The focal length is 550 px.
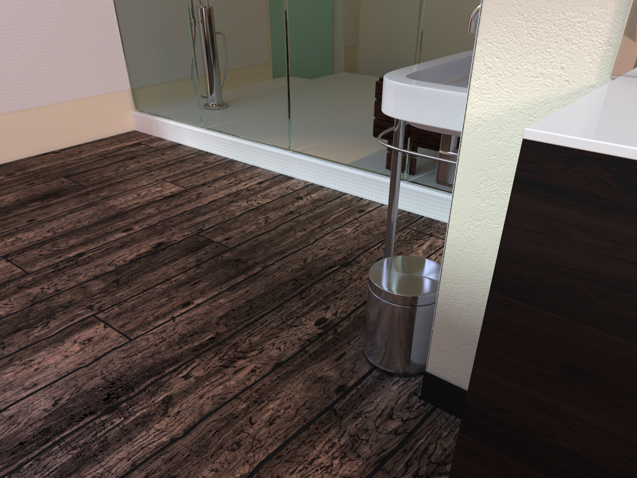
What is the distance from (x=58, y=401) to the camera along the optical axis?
57.3 inches

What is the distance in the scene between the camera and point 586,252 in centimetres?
60

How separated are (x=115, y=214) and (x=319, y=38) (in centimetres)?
120

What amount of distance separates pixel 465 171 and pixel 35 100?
2837 mm

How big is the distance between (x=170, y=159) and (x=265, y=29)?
0.94m

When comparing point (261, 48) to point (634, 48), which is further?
point (261, 48)

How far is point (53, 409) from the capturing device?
4.69 ft

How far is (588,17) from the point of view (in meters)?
0.84

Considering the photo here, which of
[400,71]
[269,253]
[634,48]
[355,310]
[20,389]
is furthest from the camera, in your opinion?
[269,253]

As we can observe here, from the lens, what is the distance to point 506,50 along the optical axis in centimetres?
93

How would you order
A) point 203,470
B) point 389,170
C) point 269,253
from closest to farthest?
point 203,470
point 269,253
point 389,170

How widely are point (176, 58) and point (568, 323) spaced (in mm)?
2936

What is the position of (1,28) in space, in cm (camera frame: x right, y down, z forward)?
(-163, -120, 284)

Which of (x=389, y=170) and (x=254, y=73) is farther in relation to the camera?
(x=254, y=73)

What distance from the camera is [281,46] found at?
2.59 m

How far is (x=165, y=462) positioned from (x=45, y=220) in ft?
5.08

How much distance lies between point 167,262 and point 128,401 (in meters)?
0.73

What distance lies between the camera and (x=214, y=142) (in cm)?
315

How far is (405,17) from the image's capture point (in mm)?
2137

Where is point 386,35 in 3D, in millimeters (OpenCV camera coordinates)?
(274, -907, 2220)

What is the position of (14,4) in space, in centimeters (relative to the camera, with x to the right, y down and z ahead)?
(-157, -133, 286)

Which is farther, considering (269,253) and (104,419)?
(269,253)

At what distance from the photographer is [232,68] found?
2.85m
